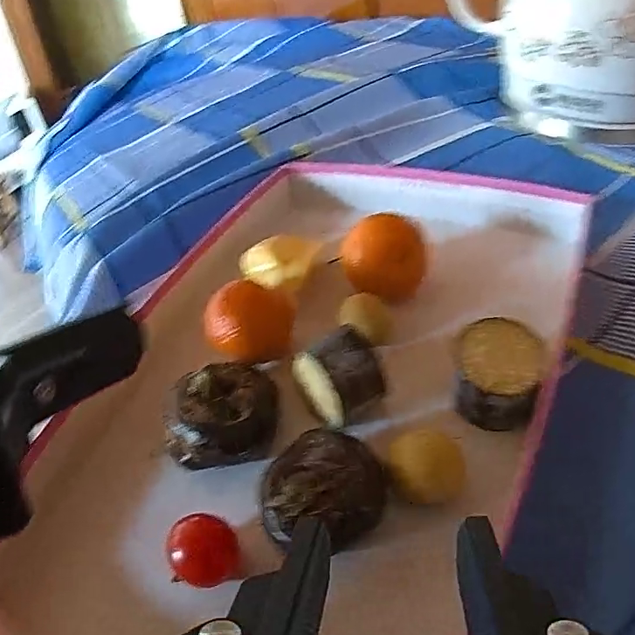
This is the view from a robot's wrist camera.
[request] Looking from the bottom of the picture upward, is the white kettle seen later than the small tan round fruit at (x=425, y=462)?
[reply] Yes
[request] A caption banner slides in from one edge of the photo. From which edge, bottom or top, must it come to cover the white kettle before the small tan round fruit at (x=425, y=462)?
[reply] Top
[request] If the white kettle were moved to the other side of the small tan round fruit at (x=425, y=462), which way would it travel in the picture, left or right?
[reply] Left
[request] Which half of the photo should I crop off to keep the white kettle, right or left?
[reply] Left
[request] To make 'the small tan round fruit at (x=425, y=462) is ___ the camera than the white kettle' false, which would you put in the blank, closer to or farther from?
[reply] Farther from
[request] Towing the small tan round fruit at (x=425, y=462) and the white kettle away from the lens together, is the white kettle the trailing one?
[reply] No
